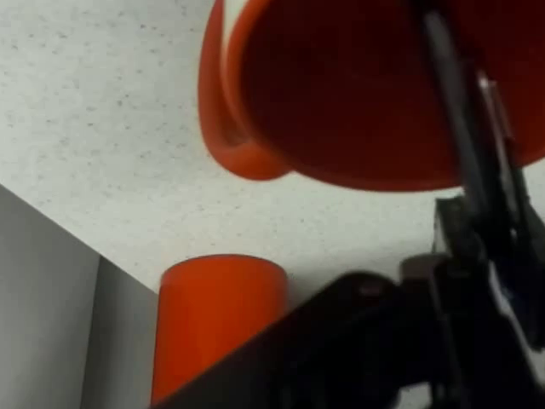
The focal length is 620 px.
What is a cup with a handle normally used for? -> It is normally used for holding drinks.
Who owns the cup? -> The photo can't tell who owns it.
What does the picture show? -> A dark gripper is over an orange-red cup with a handle, with another orange object nearby on a speckled pale surface.
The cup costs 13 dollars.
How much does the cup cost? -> The cup costs 13 dollars.
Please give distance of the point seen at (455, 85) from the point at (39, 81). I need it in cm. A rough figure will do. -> 18 centimeters.
